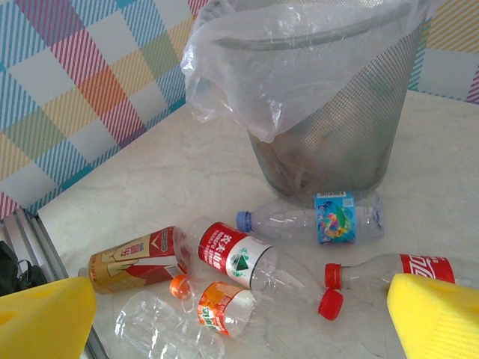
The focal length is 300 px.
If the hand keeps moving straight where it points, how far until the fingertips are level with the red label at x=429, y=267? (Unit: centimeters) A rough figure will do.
That'd be 17cm.
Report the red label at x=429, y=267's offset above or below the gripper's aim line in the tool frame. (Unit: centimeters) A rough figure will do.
Move the gripper 14cm down.
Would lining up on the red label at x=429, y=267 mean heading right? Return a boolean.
True
